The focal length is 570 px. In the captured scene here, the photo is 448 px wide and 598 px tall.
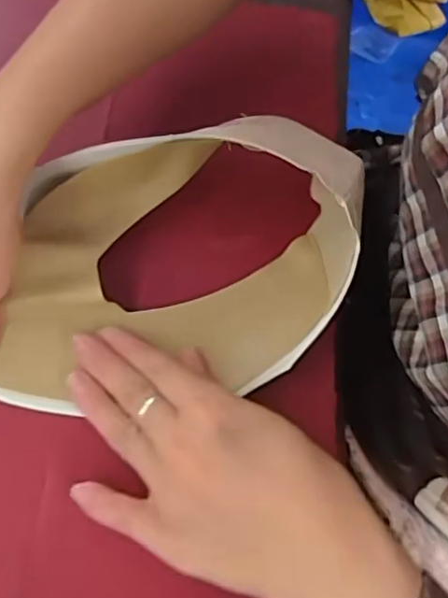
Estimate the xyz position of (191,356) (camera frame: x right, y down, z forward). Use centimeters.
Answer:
(-1.9, 2.8, 31.6)

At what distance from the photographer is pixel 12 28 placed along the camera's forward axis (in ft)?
1.177

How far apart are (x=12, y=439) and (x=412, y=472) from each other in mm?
268

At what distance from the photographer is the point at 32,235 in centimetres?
30.8

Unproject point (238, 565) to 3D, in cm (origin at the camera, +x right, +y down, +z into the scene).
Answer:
(0.3, 10.6, 26.7)

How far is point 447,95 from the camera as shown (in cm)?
26.8

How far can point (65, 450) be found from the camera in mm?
306

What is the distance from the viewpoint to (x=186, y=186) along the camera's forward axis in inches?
12.70

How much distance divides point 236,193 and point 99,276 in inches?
3.75

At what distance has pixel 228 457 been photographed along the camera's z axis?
10.47 inches

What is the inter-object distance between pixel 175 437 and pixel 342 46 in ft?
0.993

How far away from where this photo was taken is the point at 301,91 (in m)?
0.402

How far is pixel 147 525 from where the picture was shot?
0.923 ft

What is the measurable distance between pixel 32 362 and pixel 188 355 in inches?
3.32

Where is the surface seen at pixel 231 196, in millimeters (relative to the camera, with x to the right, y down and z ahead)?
(3, -62, 336)

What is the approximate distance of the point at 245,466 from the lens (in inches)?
10.46

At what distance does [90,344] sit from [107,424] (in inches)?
1.61

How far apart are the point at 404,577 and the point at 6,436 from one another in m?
0.189
